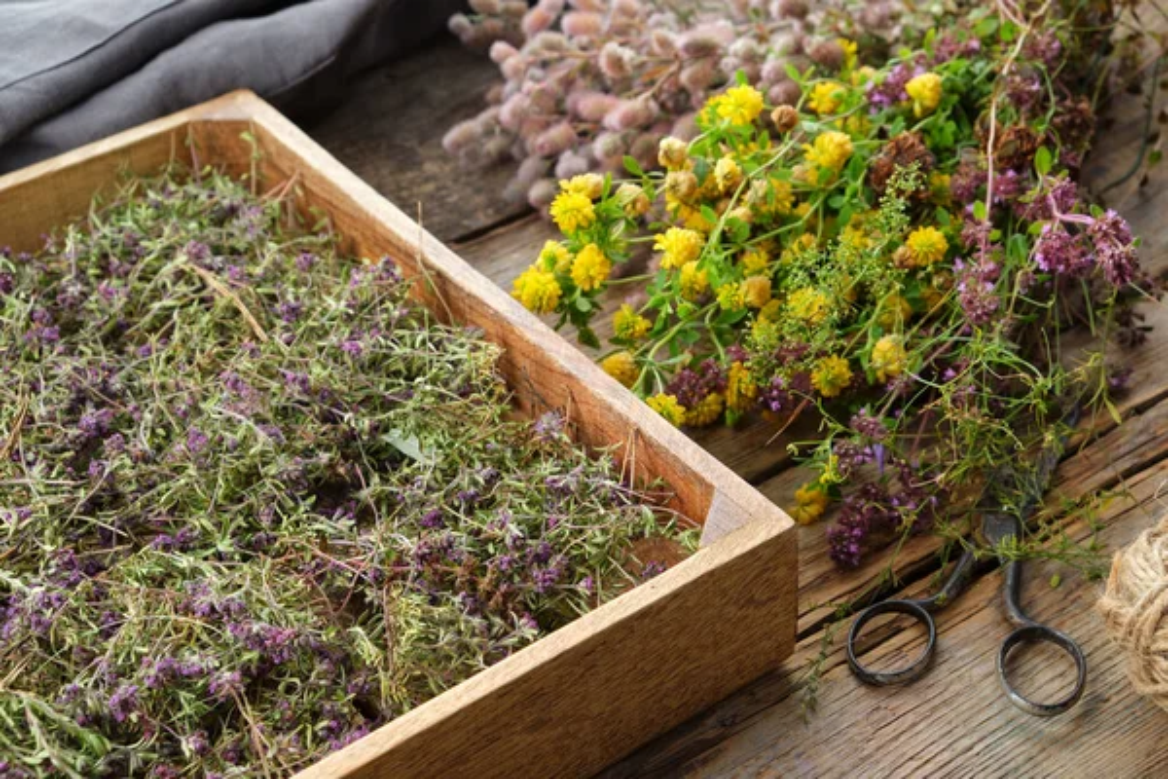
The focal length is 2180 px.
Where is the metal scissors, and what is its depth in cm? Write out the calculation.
Location: (1011, 589)
Endpoints: (906, 682), (1077, 409)
Apparent span = √((1077 − 906)² + (682 − 409)²) = 322 px
Real span ≈ 13.4 cm
Distance = focal length × real span / apparent span = 2180 × 13.4 / 322 = 90.7 cm
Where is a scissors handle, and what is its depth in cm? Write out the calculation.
Location: (1034, 637)
Endpoints: (1007, 563), (1059, 713)
Apparent span = √((1059 − 1007)² + (713 − 563)²) = 159 px
Real span ≈ 6.3 cm
Distance = focal length × real span / apparent span = 2180 × 6.3 / 159 = 86.4 cm
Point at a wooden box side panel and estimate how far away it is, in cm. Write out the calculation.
Location: (485, 308)
Endpoints: (217, 121), (783, 519)
Apparent span = √((783 − 217)² + (519 − 121)²) = 692 px
Real span ≈ 29.0 cm
Distance = focal length × real span / apparent span = 2180 × 29.0 / 692 = 91.4 cm
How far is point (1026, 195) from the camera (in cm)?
93.6
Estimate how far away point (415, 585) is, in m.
0.81
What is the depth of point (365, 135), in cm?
118.4
